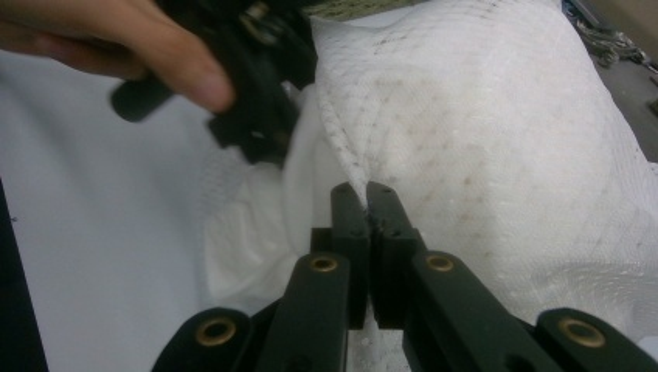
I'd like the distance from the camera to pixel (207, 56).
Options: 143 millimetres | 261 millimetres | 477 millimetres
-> 143 millimetres
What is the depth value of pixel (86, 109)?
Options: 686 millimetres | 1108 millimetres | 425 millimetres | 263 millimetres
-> 263 millimetres
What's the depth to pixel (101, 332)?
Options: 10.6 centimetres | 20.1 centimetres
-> 20.1 centimetres
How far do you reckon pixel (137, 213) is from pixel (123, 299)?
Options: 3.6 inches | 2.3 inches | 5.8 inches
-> 2.3 inches
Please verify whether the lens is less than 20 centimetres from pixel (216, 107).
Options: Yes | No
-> Yes
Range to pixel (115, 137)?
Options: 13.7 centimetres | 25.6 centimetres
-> 25.6 centimetres
